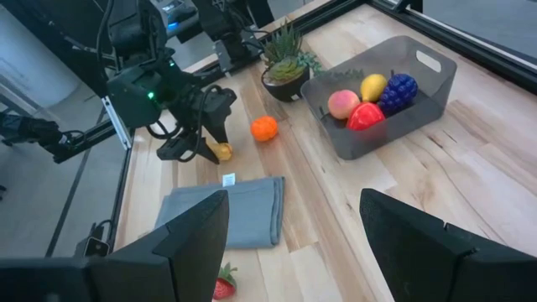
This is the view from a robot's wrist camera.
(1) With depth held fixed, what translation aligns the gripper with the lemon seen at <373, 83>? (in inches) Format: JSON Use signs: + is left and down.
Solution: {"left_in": -6.4, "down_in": -0.2}
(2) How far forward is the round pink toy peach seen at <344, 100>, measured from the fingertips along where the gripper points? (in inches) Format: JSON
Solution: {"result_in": 14.2}
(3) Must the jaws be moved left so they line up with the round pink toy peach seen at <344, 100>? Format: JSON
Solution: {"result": false}
